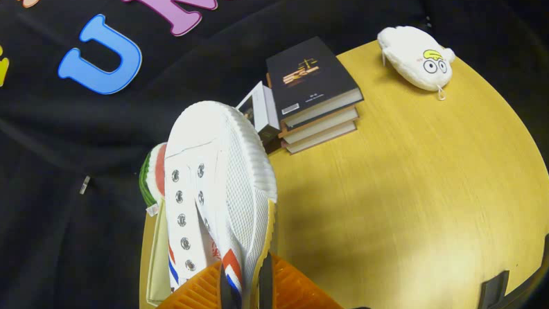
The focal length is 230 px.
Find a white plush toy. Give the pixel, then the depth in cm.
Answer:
[419,57], 36.2 cm

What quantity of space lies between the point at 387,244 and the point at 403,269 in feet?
0.197

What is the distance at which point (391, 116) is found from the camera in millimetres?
443

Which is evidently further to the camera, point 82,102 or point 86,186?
point 86,186

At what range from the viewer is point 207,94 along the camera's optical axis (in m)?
0.807

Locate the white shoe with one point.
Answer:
(214, 190)

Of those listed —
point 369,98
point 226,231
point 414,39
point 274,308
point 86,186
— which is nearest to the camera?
point 274,308

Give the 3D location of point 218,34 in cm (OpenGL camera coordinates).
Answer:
(-16.9, 45.2, -63.1)

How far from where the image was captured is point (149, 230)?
2.295 ft

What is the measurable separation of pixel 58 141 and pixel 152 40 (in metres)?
0.721

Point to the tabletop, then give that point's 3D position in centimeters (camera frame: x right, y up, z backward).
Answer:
(408, 203), at (23.4, -9.0, -33.5)

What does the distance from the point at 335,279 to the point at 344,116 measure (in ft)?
1.146

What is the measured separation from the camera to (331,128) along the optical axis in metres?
0.464

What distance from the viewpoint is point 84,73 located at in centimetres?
56.7

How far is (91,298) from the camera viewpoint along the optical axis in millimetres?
554

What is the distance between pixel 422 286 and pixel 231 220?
0.349 metres

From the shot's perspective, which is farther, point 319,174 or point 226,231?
point 319,174

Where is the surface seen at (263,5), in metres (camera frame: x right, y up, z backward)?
(-0.015, 0.545, -0.575)

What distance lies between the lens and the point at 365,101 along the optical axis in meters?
0.502

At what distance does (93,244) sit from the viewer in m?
0.744
